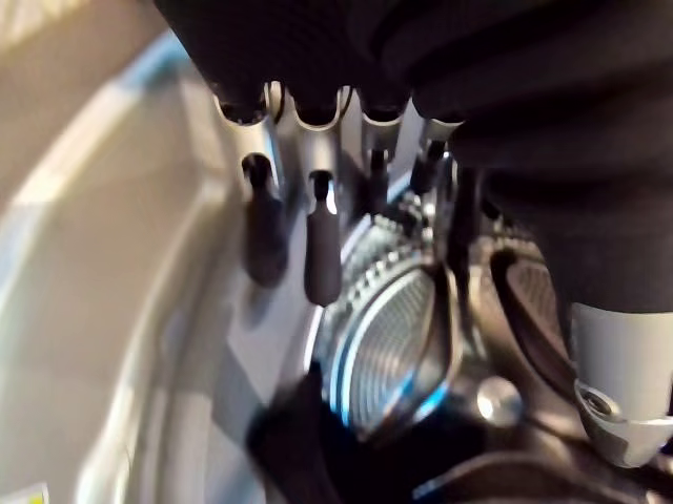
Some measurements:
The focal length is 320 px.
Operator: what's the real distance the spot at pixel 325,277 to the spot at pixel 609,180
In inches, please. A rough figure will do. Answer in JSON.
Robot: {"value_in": 4}
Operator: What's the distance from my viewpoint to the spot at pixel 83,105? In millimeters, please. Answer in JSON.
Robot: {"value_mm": 112}
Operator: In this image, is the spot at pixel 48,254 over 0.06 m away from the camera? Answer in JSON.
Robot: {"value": true}
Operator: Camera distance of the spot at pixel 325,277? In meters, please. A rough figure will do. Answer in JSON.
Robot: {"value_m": 0.13}
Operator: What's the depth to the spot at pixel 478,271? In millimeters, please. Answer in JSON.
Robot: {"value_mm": 176}
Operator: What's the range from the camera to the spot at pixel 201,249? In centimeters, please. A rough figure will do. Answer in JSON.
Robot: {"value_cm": 12}
